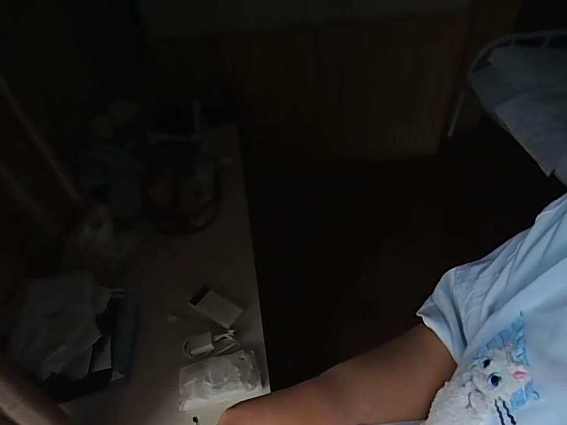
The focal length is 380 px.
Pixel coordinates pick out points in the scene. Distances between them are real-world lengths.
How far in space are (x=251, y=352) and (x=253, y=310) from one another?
147 mm

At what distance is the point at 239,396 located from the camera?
2.864 feet

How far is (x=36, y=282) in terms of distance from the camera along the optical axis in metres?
0.902

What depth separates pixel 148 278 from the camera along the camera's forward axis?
3.680 feet

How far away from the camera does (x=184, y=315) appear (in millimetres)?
1084

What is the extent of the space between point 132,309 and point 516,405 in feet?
3.299

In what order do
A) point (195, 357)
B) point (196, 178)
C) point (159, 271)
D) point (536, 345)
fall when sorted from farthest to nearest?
point (196, 178) → point (159, 271) → point (195, 357) → point (536, 345)

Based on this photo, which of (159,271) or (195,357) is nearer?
(195,357)

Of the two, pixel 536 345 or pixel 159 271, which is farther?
pixel 159 271

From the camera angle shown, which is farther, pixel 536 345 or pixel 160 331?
pixel 160 331

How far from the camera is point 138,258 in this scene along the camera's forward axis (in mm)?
1130

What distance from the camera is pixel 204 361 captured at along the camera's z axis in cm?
94.2

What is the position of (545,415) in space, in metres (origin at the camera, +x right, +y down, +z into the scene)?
(0.128, 0.099, 0.187)

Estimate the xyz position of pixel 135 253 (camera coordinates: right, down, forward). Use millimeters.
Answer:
(-439, 122, 1136)

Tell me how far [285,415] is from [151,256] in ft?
3.227

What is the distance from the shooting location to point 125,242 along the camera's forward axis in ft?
3.769

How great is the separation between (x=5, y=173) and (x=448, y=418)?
1.022m

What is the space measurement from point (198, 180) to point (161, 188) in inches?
5.57

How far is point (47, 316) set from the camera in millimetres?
886

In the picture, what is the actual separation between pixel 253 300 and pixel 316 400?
0.867 metres

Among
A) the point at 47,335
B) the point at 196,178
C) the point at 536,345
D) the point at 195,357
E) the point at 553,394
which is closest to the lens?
the point at 553,394

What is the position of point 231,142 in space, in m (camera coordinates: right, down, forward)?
(-0.212, -0.288, 1.563)

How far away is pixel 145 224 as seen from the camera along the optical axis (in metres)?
1.359
